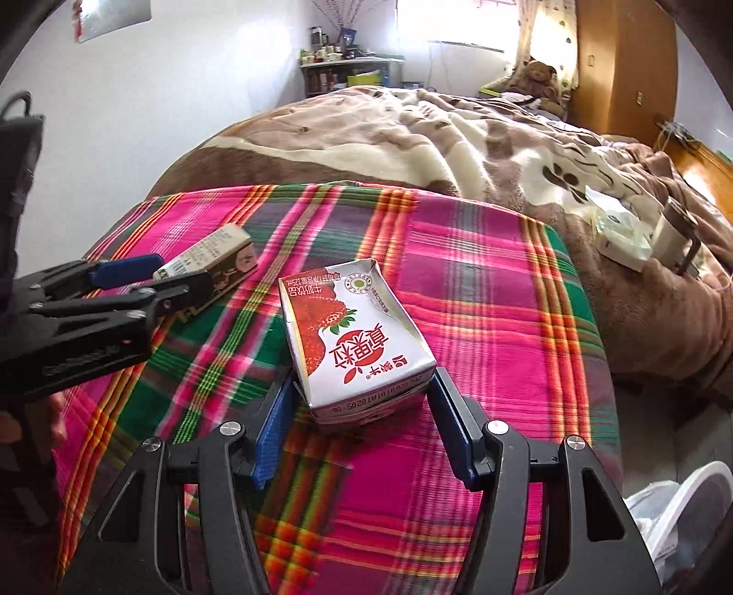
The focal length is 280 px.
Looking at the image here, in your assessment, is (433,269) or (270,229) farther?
(270,229)

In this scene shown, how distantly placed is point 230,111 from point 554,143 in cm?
156.9

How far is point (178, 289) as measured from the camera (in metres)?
0.122

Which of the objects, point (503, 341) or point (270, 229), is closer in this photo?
point (503, 341)

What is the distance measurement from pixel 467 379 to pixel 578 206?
48.3 centimetres

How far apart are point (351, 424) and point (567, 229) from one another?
0.413m

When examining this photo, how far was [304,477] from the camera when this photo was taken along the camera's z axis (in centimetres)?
10.8

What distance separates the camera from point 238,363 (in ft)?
0.488

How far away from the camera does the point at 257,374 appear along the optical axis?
0.144 metres

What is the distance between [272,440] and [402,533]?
0.071 m

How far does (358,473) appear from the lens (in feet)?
0.357

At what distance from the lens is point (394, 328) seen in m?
0.112

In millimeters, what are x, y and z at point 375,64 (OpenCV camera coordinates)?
(124, -1774, 1525)

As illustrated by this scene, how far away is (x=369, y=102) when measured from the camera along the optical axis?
0.831 m

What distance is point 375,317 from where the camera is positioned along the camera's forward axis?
0.384ft

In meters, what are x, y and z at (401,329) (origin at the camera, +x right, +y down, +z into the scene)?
(0.017, 0.010, 0.112)

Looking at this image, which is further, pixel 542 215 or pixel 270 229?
pixel 542 215

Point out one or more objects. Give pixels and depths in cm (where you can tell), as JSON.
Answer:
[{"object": "bag", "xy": [678, 516]}, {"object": "plaid cloth", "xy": [481, 292], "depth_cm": 17.2}, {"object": "strawberry milk carton", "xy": [355, 341], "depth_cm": 10.8}]
